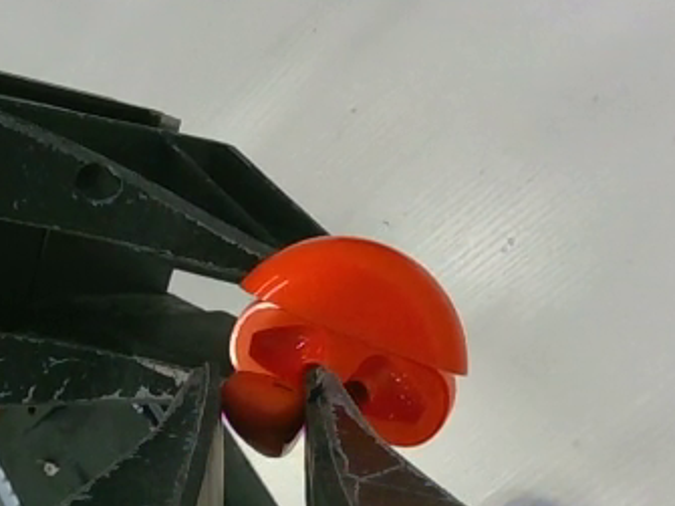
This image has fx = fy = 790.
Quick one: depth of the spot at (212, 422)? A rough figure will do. 0.11 m
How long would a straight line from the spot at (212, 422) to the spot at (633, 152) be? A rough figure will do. 0.33 m
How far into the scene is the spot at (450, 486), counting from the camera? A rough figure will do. 0.40 m
